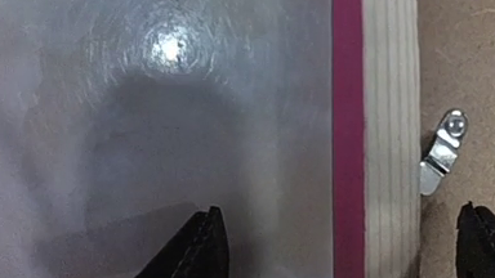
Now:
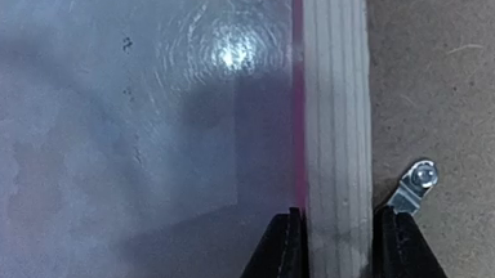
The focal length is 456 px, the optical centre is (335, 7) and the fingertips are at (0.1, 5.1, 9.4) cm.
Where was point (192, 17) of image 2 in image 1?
out of view
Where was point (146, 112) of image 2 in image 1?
[192, 20]
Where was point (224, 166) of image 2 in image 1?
[268, 80]
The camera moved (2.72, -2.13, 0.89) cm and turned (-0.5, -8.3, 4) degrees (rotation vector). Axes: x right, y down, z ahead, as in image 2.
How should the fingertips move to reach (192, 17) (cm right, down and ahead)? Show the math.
In image 1: out of view, so can't triangulate
Estimated depth ≈ 10.9 cm
Right of the camera = (x − centre x) × depth / focal length = (192 − 335) × 10.9 / 456 = -3.4 cm
Down from the camera = (y − centre y) × depth / focal length = (17 − 7) × 10.9 / 456 = 0.2 cm
From the fingertips = (right, down, depth) − fingertips = (-3.4, 0.2, 10.9) − (0.1, 5.1, 9.4) = (-3.5, -4.9, 1.5) cm
Between the fingers? no
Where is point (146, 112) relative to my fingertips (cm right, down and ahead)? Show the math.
In image 1: (192, 20)
Lens distortion: too large to triangulate
Estimated depth ≈ 10.2 cm
Right of the camera ≈ -4.6 cm
Down from the camera ≈ 2.5 cm
From the fingertips = (right, down, depth) − fingertips = (-4.6, 2.5, 10.2) − (0.1, 5.1, 9.4) = (-4.7, -2.6, 0.8) cm
Between the fingers? no
